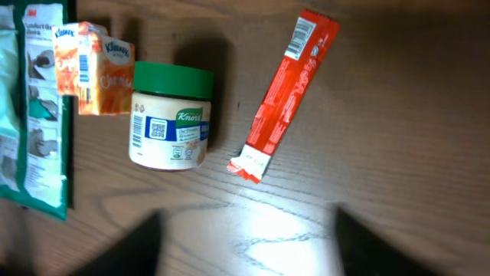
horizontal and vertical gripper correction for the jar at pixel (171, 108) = Left 55 mm; up 13 mm.
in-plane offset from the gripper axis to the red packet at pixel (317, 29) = Right 59 mm; up 67 mm.
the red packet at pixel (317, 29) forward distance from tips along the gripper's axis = 146 mm.
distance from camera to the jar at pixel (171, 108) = 187 mm.
